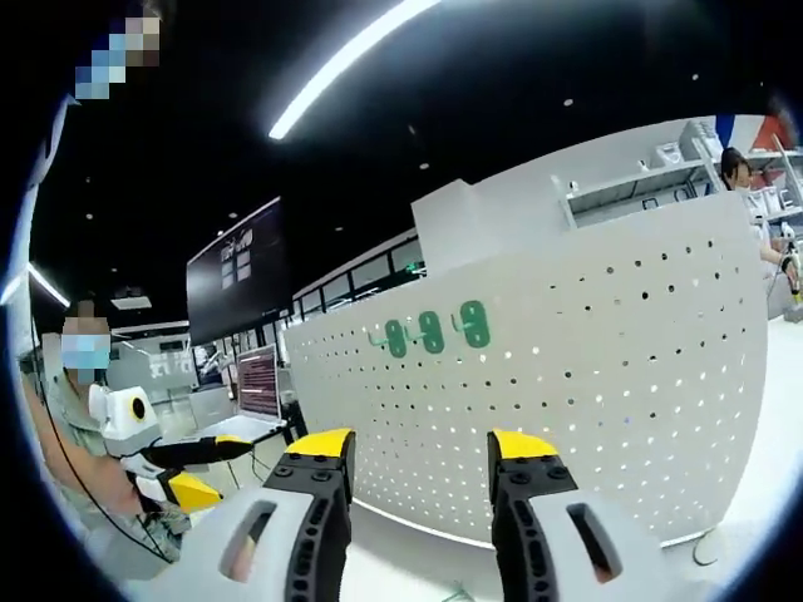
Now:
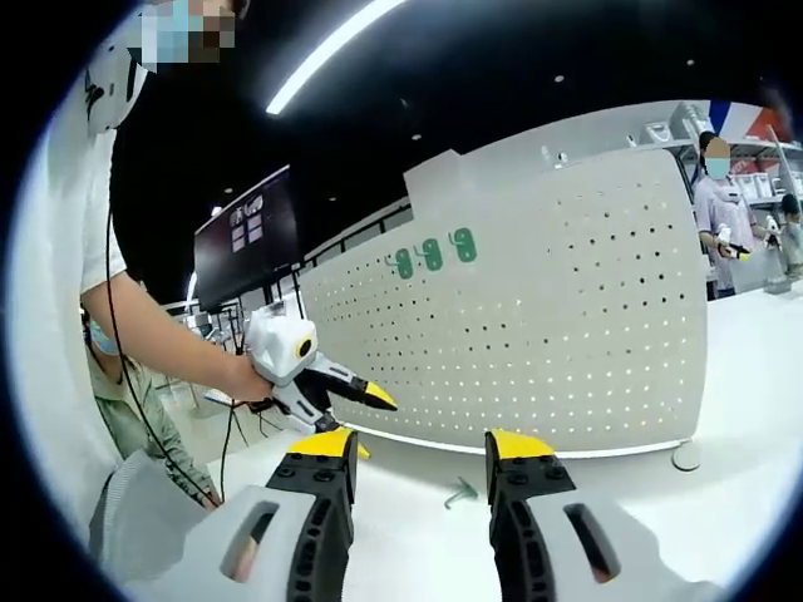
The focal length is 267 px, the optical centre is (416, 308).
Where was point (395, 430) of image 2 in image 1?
[388, 509]
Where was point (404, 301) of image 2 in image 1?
[396, 384]
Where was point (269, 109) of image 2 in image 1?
[271, 134]
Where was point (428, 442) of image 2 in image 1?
[422, 526]
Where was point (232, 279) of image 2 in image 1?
[223, 317]
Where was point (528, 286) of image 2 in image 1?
[559, 385]
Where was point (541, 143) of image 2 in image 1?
[551, 172]
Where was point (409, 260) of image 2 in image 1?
[403, 334]
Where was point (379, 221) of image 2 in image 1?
[387, 252]
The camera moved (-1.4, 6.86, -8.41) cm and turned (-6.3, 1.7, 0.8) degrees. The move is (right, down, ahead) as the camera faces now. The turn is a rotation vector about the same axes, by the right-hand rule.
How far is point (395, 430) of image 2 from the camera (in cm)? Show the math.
In image 1: (388, 509)
Lens distortion: too large to triangulate
Depth by eye ≈ 47.3 cm
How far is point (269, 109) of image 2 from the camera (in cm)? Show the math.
In image 1: (271, 134)
Lens distortion: too large to triangulate
Depth by eye ≈ 125.5 cm
